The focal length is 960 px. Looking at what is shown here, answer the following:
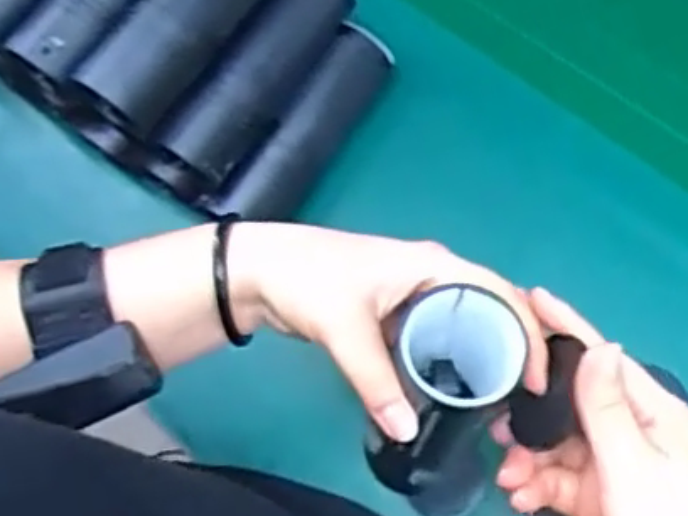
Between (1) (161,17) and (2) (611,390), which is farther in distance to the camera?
(1) (161,17)

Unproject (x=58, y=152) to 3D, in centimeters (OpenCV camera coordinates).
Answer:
(-21.5, -8.1, 75.8)

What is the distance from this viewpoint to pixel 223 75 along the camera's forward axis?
614 millimetres

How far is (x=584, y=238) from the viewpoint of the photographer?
0.633 m

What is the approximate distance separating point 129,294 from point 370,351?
0.115 meters

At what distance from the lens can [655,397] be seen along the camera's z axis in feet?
1.269

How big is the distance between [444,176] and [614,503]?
33.6 cm

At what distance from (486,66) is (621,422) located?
0.382m

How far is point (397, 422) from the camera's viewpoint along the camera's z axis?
0.402 m

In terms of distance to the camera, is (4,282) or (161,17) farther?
(161,17)

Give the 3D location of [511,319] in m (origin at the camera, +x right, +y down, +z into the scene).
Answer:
(0.071, 0.026, 0.397)

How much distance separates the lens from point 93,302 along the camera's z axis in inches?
16.79

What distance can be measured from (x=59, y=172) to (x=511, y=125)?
1.131 ft

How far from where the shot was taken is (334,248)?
431 millimetres

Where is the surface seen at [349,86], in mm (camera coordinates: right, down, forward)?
(5, -121, 677)

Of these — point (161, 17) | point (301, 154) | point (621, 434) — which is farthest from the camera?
point (301, 154)

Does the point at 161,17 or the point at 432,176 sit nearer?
the point at 161,17

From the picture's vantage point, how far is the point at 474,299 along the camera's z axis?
40.4 cm

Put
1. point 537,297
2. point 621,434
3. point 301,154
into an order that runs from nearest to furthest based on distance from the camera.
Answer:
1. point 621,434
2. point 537,297
3. point 301,154

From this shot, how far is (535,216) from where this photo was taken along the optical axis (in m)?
0.641

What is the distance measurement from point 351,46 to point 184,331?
11.86 inches

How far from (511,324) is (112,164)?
0.421 metres

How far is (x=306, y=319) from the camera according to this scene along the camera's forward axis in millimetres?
419
